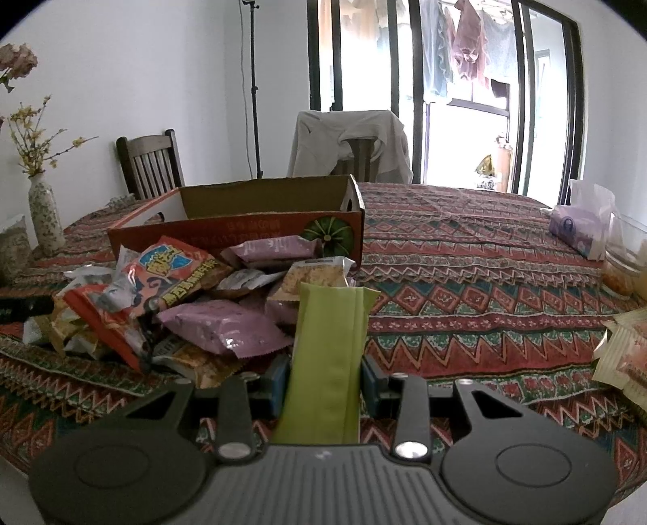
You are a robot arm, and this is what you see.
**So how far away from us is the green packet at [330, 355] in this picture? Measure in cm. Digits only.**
12.8

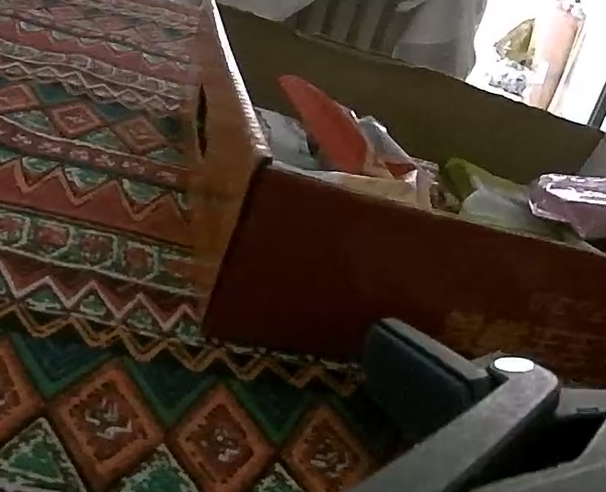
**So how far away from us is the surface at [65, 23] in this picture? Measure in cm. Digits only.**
48.6

